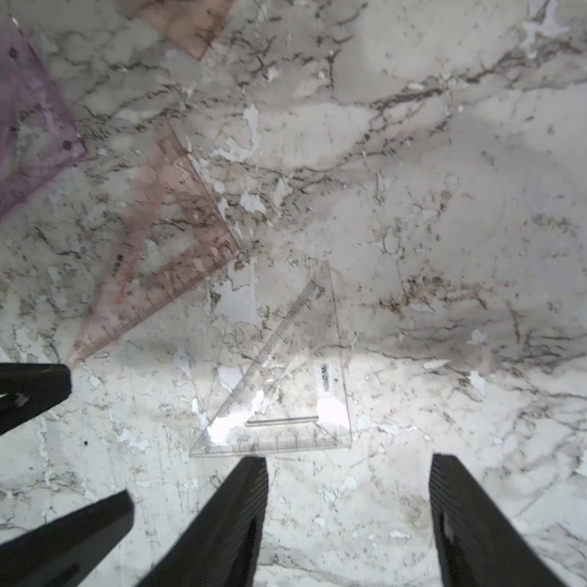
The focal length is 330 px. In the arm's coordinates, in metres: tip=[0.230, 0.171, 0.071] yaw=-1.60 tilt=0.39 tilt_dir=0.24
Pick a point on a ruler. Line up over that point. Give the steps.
Ruler: pixel (127, 300)
Spot straight below the gripper: (355, 389)
Error right in the picture ≈ -0.118 m
Error up in the picture ≈ 0.039 m
Picture right, in the arm's axes = (cos(yaw), sin(yaw)) = (cos(-1.60), sin(-1.60)) = (-0.029, -1.000)
Picture up, in the arm's axes = (-sin(yaw), cos(yaw)) = (1.000, -0.029)
Move = error right · picture right + error up · picture up = -0.118 · (-0.029, -1.000) + 0.039 · (1.000, -0.029) = (0.042, 0.117) m
New position = tip + move = (0.230, 0.171) + (0.042, 0.117) = (0.272, 0.288) m
Length of the move = √(0.042² + 0.117²) = 0.124 m
Lined up before the move (within 0.02 m)? 0.124 ≥ 0.02, so no
